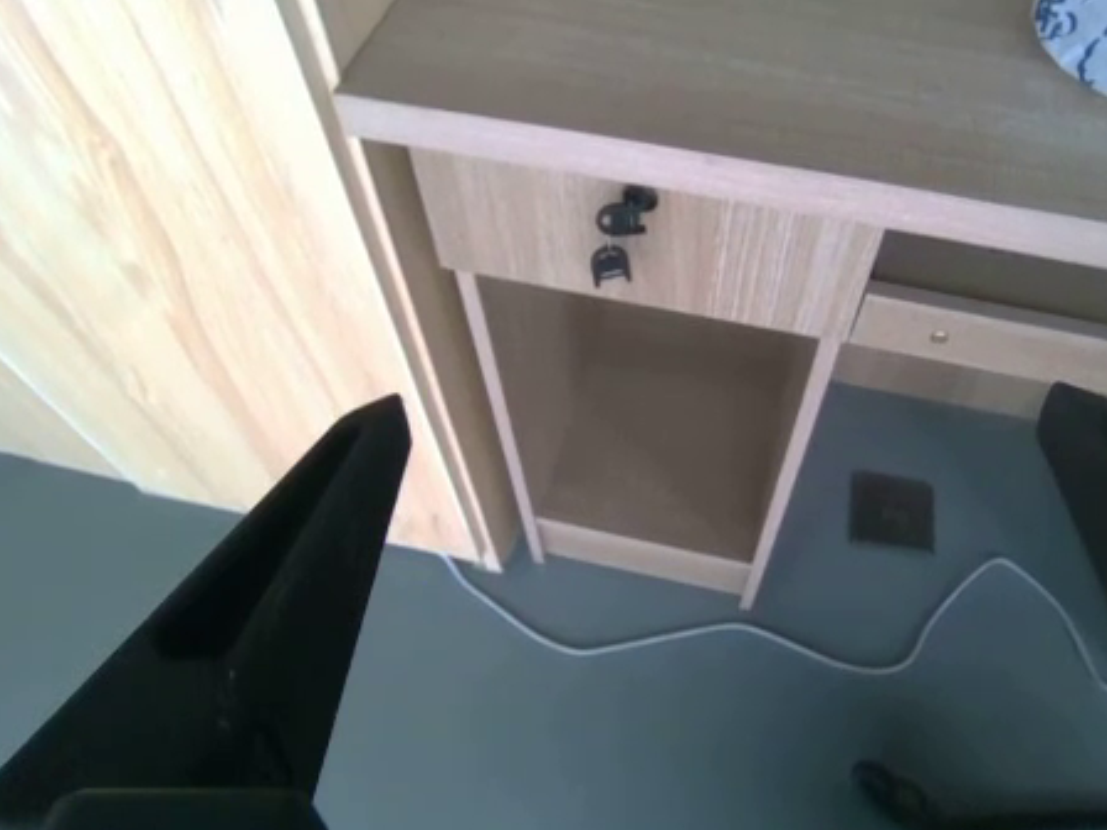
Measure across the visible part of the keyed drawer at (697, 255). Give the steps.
Actual span: about 29.6 cm
Edge pixels: (426, 206), (864, 285)
Span in the image = sqrt((864 - 426)^2 + (285 - 206)^2) = 445 px
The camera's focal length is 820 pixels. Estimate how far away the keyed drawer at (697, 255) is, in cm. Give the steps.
Distance from the camera = focal length * actual span / span in the image = 820 * 29.6 / 445 = 54.5 cm
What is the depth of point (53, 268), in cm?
66.9
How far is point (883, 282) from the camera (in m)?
0.537
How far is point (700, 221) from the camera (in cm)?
50.6
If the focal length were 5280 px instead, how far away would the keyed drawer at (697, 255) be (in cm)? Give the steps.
Distance from the camera = focal length * actual span / span in the image = 5280 * 29.6 / 445 = 351.2 cm
